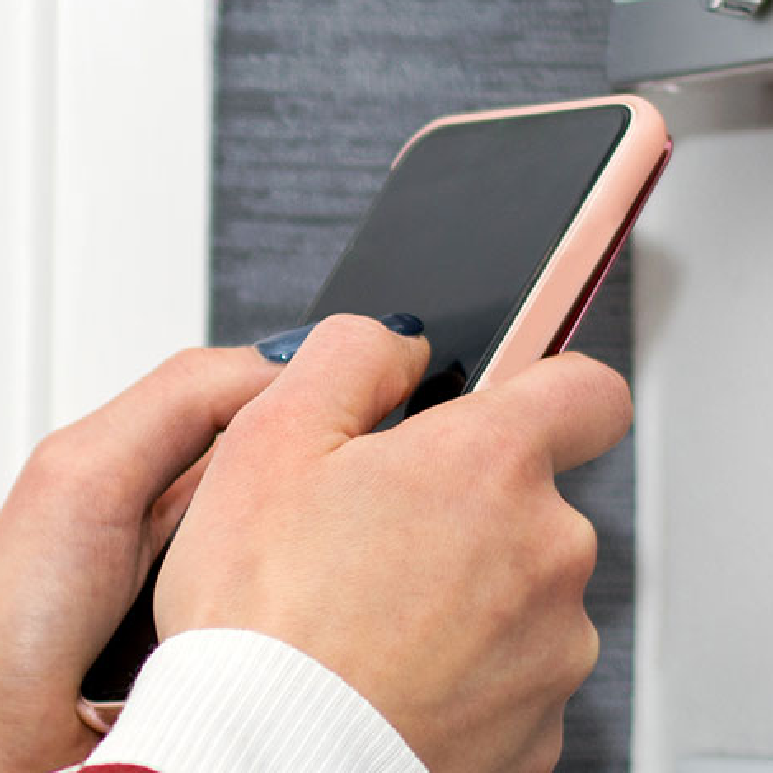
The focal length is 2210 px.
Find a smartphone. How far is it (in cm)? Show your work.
Location: (470, 264)
Endpoints: (79, 709), (628, 96)
Apparent span = sqrt((628 - 79)^2 + (709 - 96)^2) = 823 px
Actual span: about 15.9 cm
Distance = focal length * actual span / apparent span = 2210 * 15.9 / 823 = 42.7 cm
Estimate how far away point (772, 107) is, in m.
0.488
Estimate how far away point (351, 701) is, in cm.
33.7
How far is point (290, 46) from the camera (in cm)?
51.8
